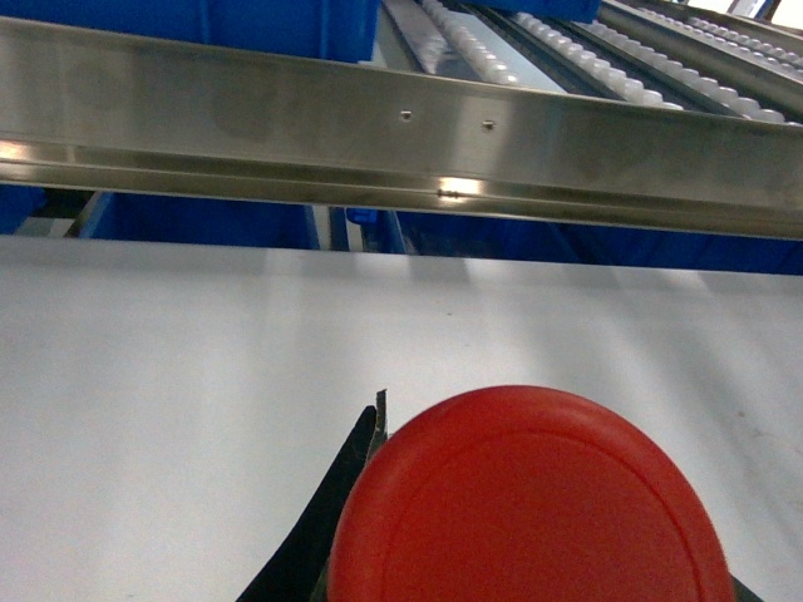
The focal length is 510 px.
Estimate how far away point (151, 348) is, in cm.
36.1
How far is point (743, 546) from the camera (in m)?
0.352
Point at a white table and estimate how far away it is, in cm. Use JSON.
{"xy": [152, 401], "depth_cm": 33.5}
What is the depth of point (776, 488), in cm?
39.1
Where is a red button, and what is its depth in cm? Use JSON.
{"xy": [533, 503], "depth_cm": 6.5}
